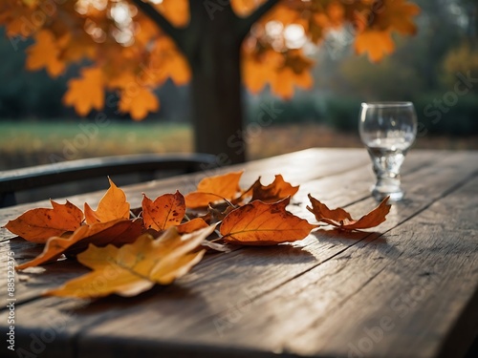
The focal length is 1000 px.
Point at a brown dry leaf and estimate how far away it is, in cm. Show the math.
Position in the image: (136, 265)
Edges: (46, 294), (214, 227)
Size in pixels = sqrt((214 - 46)^2 + (294 - 227)^2) = 181 px
Physical size ≈ 17.5 cm
Distance = focal length * physical size / size in pixels = 1000 * 17.5 / 181 = 96.7 cm
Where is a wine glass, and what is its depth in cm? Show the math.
Position in the image: (387, 142)
Edges: (387, 102), (390, 200)
Size in pixels = sqrt((390 - 387)^2 + (200 - 102)^2) = 98 px
Physical size ≈ 13.9 cm
Distance = focal length * physical size / size in pixels = 1000 * 13.9 / 98 = 141.8 cm
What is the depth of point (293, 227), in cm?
108.2
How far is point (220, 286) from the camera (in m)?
0.966
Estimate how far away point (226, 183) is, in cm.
128.7
